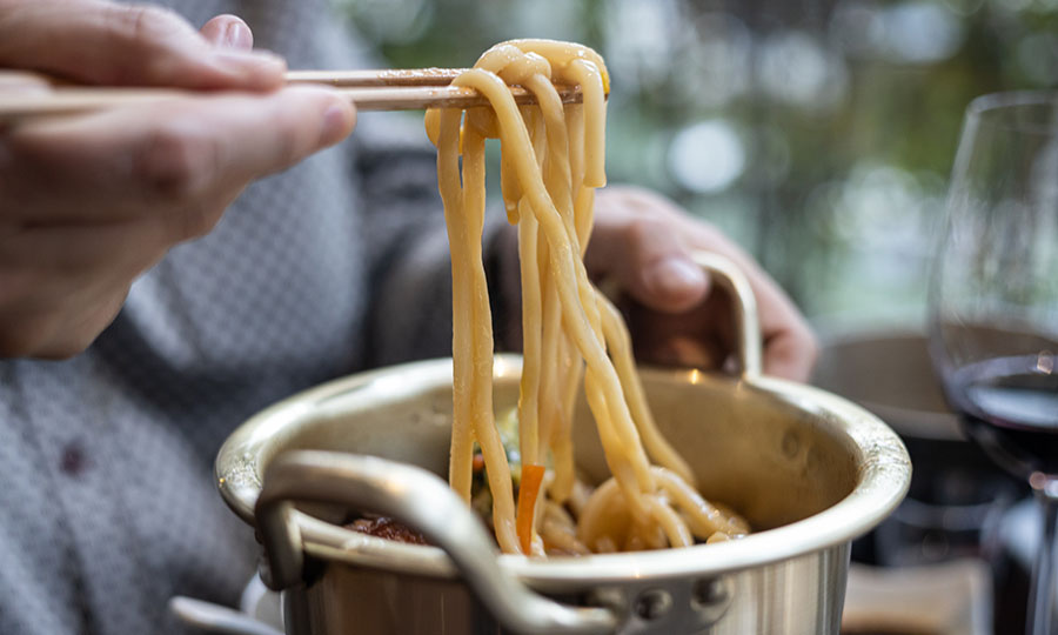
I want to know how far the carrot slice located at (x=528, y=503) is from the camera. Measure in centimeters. 38.4 cm
